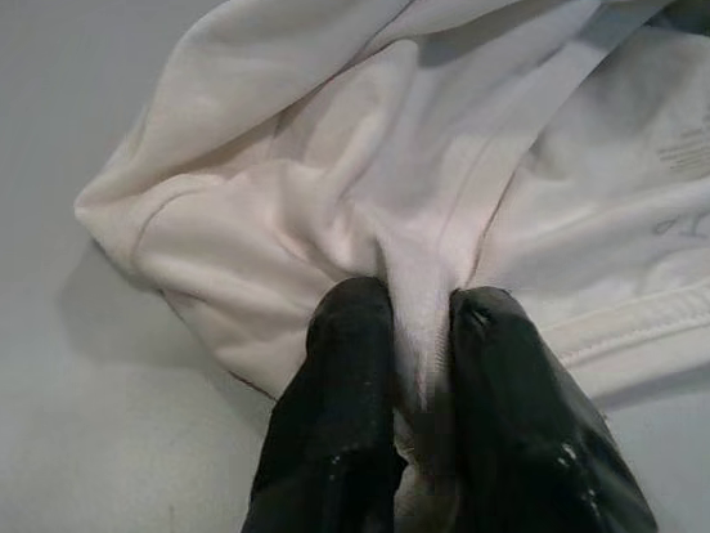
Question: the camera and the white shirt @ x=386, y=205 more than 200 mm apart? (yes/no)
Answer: No

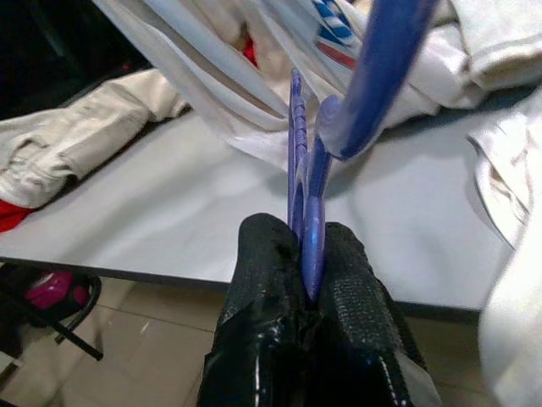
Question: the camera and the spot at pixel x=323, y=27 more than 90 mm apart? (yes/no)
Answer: Yes

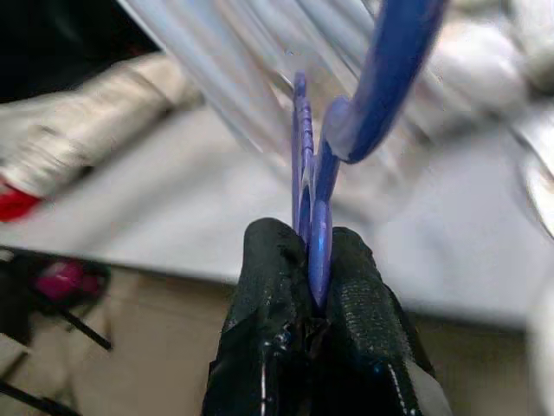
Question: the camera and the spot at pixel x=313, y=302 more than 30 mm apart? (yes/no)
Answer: Yes

